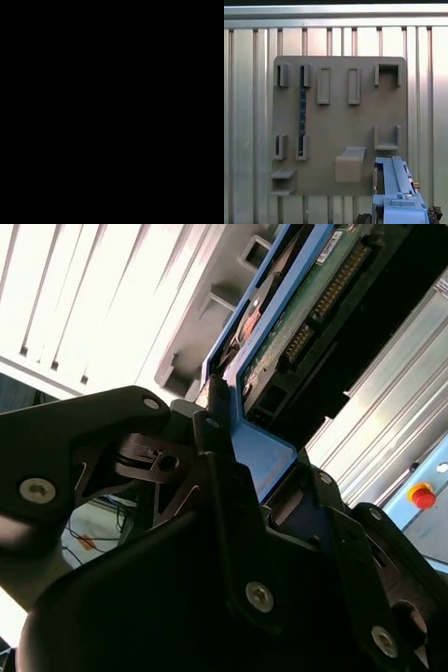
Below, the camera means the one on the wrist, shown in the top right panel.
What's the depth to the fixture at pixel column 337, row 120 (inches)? Its depth is about 18.4 inches.
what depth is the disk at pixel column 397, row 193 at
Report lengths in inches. About 6.1 inches from the camera.
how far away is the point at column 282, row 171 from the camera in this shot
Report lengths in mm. That's 472 millimetres.
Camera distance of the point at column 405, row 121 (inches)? Somewhere near 18.0 inches.
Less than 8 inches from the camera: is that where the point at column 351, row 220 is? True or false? False
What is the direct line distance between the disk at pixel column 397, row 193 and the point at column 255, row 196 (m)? The distance is about 0.390 metres.
